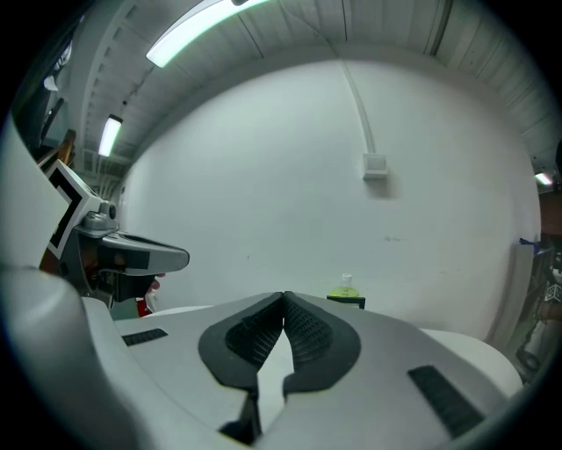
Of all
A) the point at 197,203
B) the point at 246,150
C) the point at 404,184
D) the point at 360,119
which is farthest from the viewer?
the point at 197,203

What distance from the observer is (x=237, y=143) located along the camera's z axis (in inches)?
25.41

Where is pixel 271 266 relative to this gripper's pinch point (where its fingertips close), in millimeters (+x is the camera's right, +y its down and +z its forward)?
(-49, 118, 451)

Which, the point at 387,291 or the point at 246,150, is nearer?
the point at 387,291

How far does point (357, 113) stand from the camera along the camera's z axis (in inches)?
18.04

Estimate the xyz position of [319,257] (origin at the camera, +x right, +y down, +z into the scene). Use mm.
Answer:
(132, 117, 500)

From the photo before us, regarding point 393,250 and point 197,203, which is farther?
point 197,203

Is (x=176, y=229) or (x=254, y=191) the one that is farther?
(x=176, y=229)

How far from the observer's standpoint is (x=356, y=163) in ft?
1.531

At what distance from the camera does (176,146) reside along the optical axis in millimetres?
877

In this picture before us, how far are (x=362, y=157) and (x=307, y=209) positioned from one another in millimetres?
297

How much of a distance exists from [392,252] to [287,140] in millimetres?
650

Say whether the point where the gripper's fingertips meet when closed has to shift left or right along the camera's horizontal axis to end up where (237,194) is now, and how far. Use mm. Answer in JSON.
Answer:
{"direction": "left", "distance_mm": 226}

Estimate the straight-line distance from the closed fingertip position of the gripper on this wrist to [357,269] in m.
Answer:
0.457

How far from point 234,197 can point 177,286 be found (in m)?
0.811

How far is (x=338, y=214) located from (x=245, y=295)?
558mm

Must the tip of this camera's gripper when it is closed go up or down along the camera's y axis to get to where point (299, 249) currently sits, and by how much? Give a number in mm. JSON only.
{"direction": "down", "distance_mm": 36}

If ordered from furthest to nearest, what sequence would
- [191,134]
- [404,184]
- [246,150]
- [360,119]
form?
[191,134] → [246,150] → [360,119] → [404,184]

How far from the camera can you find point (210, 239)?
2.214ft

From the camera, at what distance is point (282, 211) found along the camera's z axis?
0.554 meters

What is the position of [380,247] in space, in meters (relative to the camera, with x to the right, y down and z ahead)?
(0.354, 0.076, 0.430)

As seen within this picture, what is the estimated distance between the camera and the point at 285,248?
1.782 ft

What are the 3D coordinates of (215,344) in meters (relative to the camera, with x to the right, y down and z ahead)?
(-0.032, 0.055, 0.046)

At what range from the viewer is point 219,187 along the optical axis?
66.7cm

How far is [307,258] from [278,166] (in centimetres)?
41.6

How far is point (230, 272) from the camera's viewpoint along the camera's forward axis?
624mm

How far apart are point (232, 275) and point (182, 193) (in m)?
0.676
